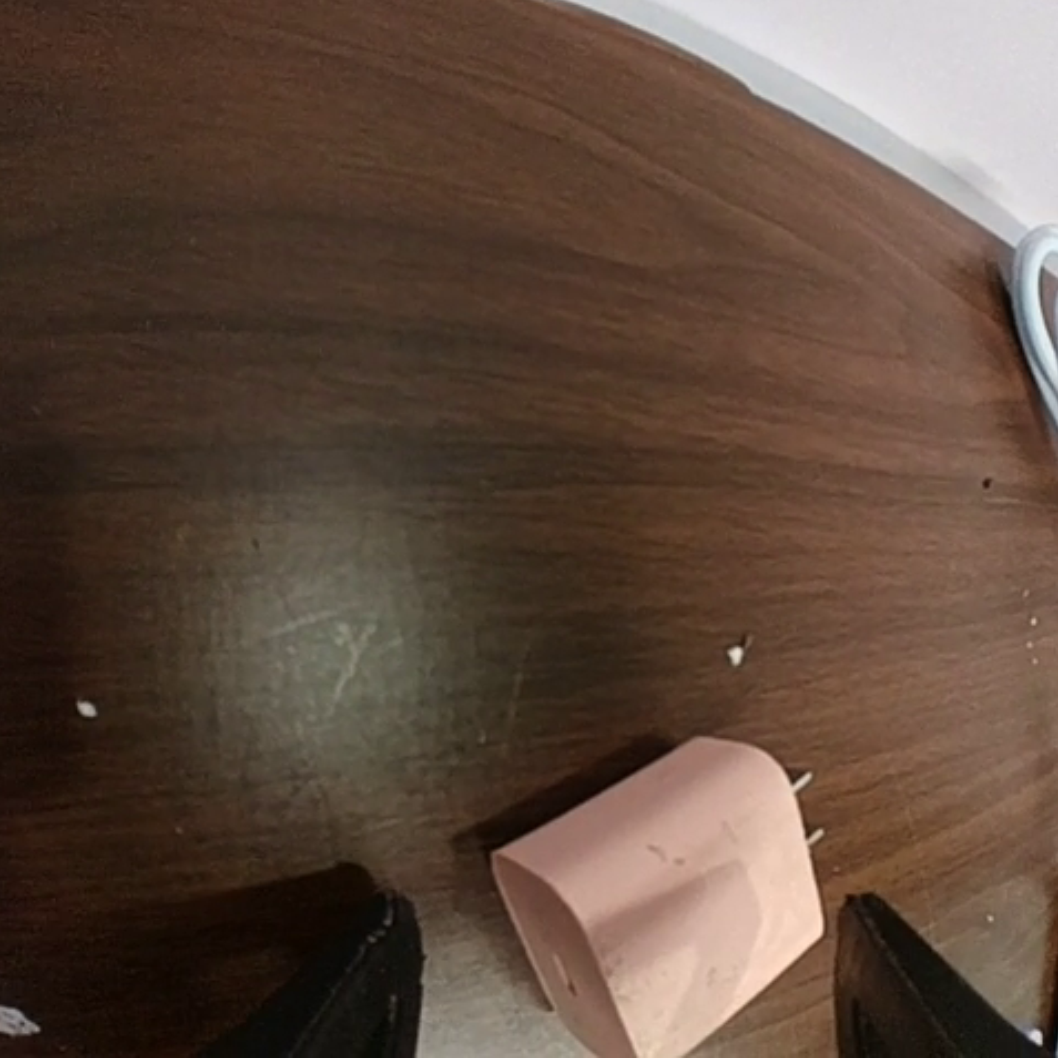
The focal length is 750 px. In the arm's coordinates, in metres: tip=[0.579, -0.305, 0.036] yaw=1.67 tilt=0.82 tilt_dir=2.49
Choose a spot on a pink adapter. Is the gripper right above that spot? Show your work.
Pink adapter: pixel (662, 901)
Spot straight below the gripper: (628, 934)
Offset right in the picture ≈ 0.004 m
Offset up in the picture ≈ 0.005 m
Picture right, in the arm's axes = (cos(yaw), sin(yaw)) = (cos(1.67), sin(1.67)) = (-0.099, 0.995)
Picture up, in the arm's axes = (-sin(yaw), cos(yaw)) = (-0.995, -0.099)
Move = offset right * picture right + offset up * picture up = 0.004 * (-0.099, 0.995) + 0.005 * (-0.995, -0.099) = (-0.005, 0.003) m
Target = tip + move = (0.579, -0.305) + (-0.005, 0.003) = (0.574, -0.302) m
Distance to move = sqrt((-0.005)^2 + 0.003^2) = 0.006 m
Lined up (within 0.02 m)? 0.006 < 0.02, so yes
